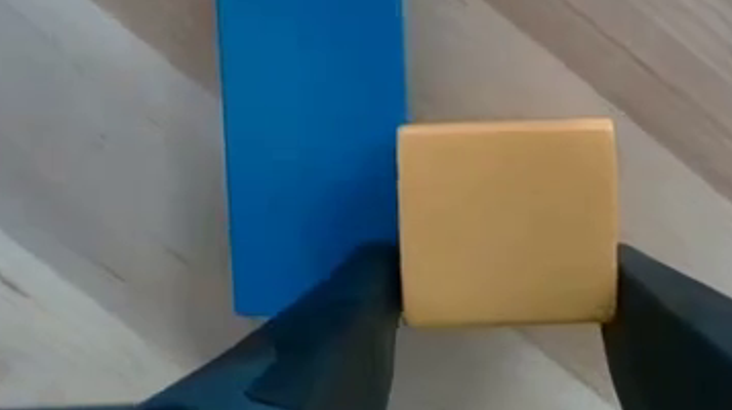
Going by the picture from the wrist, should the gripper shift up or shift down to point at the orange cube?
Up.
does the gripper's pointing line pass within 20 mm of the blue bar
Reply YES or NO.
NO.
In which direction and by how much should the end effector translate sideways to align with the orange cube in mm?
Left 2 mm.
